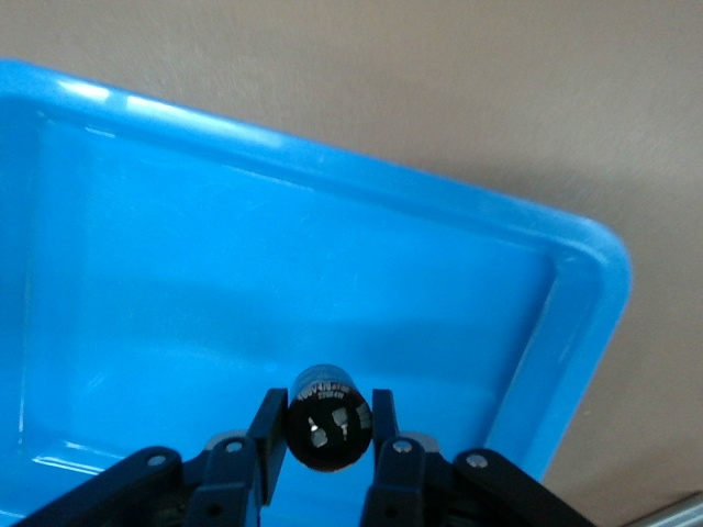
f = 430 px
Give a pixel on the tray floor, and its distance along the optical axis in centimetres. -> (165, 276), 23.7 cm
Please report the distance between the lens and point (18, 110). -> 19.5 cm
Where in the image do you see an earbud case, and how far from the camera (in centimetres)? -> no earbud case in this image
